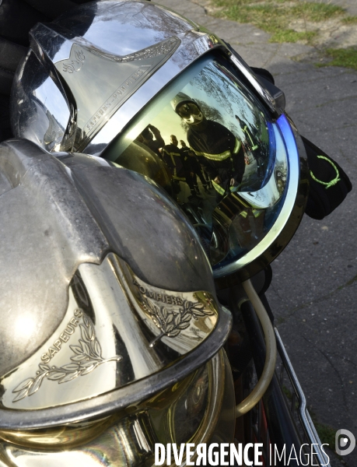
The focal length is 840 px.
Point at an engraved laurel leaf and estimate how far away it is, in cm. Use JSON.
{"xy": [71, 369], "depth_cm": 67.0}
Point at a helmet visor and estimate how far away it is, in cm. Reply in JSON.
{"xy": [218, 158], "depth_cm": 90.9}
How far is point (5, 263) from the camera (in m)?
0.68
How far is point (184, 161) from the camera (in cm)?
89.0
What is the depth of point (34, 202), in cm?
70.4
